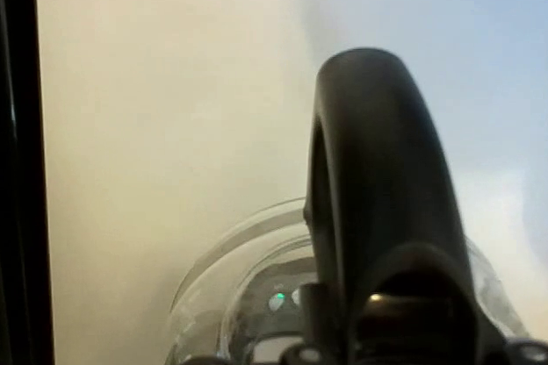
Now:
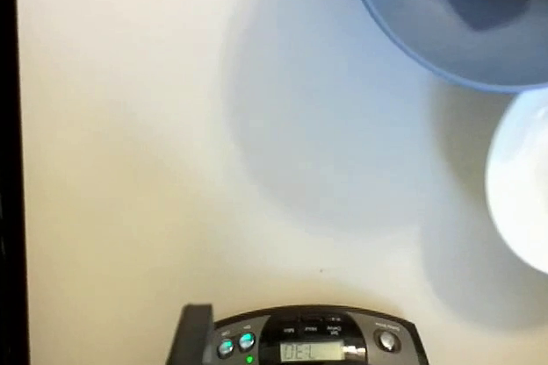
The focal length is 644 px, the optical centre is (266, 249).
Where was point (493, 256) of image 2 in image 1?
out of view
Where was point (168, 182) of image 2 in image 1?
[219, 93]
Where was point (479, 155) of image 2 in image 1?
out of view
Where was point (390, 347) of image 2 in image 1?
hidden
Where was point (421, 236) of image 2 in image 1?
[527, 180]
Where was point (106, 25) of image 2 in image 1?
out of view
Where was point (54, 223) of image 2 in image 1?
[77, 133]
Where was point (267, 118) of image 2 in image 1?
[354, 18]
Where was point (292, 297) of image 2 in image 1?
hidden
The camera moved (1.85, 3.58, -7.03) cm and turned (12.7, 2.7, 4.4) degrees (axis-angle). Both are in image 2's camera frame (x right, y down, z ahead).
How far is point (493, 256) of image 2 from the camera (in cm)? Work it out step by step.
In image 1: out of view, so can't triangulate
Depth ≈ 39.9 cm
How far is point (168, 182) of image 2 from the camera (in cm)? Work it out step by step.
In image 1: (219, 93)
Lens distortion: small
With the camera's turn undone = (219, 93) rotated by (-12.7, -2.7, -4.4) degrees = (184, 243)
Parallax in y = 243 - 182 = 61 px
Pixels from centre = 243 - 249 = -6 px
Depth = (focal length · move down - pixels from centre · move ahead) / parallax = (644 · 3.58 - (-6) · (-7.03)) / 61 = (2305.52 - 42.18) / 61 = 2263.34 / 61 = 37.1 cm
